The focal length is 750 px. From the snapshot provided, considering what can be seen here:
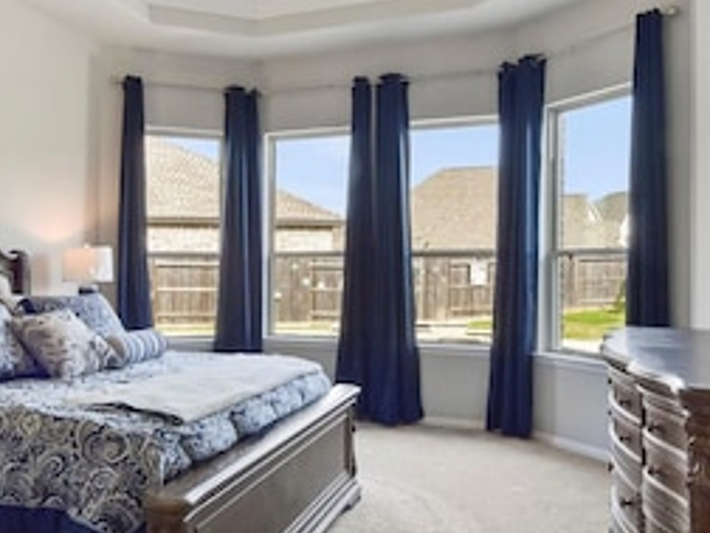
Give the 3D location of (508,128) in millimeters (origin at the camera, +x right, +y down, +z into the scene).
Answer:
(995, -939, 5288)

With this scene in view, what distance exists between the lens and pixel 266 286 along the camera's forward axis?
596 cm

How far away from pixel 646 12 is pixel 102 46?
3.60 metres

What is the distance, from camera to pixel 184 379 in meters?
2.95

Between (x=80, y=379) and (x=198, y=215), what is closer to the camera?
(x=80, y=379)

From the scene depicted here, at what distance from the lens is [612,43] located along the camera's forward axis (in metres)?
4.90

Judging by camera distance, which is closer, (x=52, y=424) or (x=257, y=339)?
(x=52, y=424)

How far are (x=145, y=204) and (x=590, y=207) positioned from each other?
10.2 ft

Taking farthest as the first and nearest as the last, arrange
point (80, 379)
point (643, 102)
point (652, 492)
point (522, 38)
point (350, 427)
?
1. point (522, 38)
2. point (643, 102)
3. point (350, 427)
4. point (80, 379)
5. point (652, 492)

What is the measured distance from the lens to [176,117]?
18.6ft

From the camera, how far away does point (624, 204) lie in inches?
196

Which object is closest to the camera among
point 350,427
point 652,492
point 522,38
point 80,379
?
point 652,492

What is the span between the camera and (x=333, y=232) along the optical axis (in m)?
5.97

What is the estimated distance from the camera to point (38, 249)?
15.4 ft

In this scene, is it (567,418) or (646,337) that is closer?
(646,337)

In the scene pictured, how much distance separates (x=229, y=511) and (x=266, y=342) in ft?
12.0

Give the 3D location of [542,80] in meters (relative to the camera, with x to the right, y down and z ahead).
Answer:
(1.21, -1.25, 5.27)

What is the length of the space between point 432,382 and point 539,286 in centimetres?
106

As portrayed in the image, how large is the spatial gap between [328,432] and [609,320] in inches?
95.9

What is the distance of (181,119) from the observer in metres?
5.68

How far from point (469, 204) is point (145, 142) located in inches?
97.8

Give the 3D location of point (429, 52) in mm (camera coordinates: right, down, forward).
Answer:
(505, -1582, 5651)

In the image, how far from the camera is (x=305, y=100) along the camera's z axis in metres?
5.88
